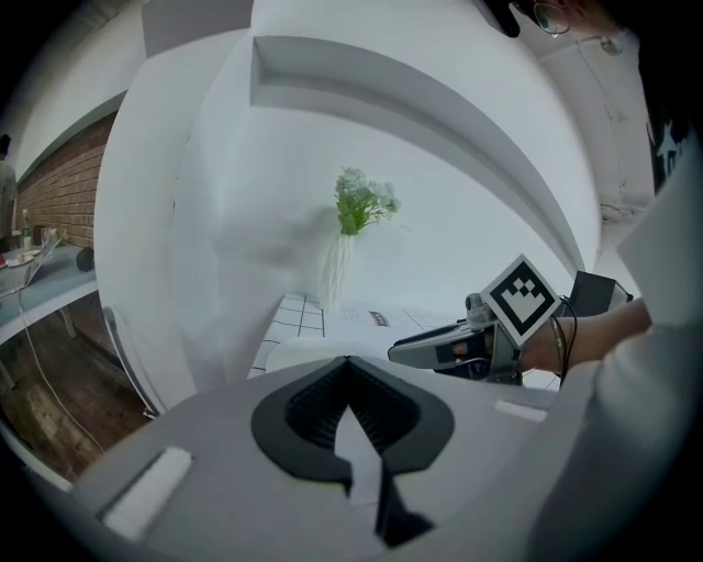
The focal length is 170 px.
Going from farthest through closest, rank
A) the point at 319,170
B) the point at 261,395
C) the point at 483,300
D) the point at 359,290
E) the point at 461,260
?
1. the point at 461,260
2. the point at 359,290
3. the point at 319,170
4. the point at 483,300
5. the point at 261,395

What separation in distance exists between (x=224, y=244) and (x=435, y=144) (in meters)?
0.795

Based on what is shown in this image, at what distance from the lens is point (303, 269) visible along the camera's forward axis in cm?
50.2

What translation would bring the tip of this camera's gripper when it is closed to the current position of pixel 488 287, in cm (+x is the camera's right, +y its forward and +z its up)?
(12.1, 2.1, 4.7)

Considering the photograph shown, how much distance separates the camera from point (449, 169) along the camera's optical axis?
50.4 cm

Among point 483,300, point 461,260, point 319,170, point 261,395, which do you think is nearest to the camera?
point 261,395

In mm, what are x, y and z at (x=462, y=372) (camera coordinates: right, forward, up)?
(123, 149, -103)

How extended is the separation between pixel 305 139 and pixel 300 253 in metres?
0.348

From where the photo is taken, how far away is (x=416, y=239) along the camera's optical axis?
553 mm

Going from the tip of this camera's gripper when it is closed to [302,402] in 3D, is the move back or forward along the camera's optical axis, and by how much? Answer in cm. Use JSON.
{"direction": "back", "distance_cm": 4.7}

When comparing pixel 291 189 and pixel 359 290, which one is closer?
pixel 291 189

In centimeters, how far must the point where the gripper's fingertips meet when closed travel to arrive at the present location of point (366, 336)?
27.6

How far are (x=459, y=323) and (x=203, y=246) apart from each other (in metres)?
0.589

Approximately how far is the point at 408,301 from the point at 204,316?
2.270 ft

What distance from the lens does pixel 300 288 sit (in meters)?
0.513

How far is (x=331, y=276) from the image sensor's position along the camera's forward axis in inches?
16.13

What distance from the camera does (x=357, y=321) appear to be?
0.439m

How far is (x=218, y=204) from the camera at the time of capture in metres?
0.375

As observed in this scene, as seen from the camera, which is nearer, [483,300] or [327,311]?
[483,300]

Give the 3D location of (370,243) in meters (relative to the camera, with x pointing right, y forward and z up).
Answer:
(0.062, 0.523, 0.118)

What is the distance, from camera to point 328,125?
1.301ft

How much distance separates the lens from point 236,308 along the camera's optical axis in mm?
488

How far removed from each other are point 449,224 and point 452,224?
12 millimetres

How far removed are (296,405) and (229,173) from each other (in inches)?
23.21

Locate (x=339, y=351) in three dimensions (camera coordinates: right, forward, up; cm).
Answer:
(-2.1, 29.1, -13.3)

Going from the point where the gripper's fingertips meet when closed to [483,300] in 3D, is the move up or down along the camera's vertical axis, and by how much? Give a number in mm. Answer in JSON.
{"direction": "up", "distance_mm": 34}
